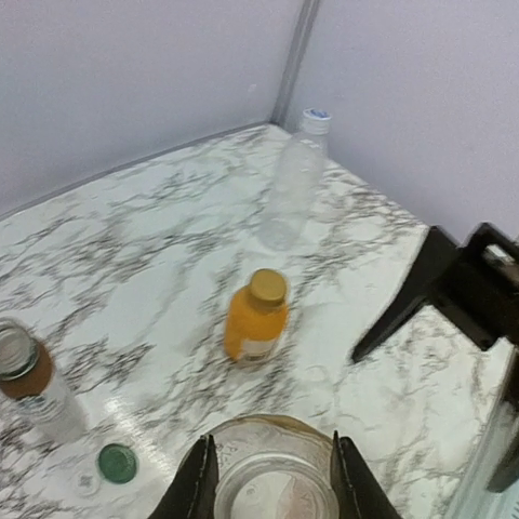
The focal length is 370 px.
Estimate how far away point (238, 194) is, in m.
0.620
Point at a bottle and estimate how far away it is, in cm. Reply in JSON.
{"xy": [304, 154], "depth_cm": 43.6}
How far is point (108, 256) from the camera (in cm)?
46.4
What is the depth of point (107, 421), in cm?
32.4
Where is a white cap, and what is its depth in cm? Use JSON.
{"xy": [316, 119], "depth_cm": 40.6}
